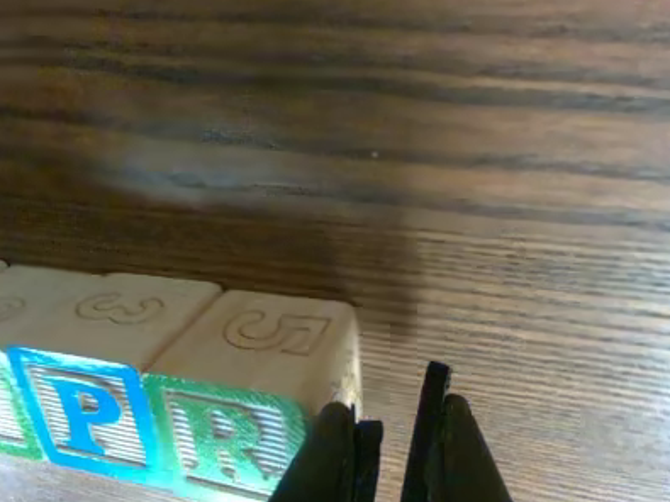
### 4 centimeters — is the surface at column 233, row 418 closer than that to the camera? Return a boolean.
False

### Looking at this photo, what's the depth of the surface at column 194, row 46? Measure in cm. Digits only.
10.1

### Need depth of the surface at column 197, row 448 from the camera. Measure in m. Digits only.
0.103

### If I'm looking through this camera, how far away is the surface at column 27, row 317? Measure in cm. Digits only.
11.6

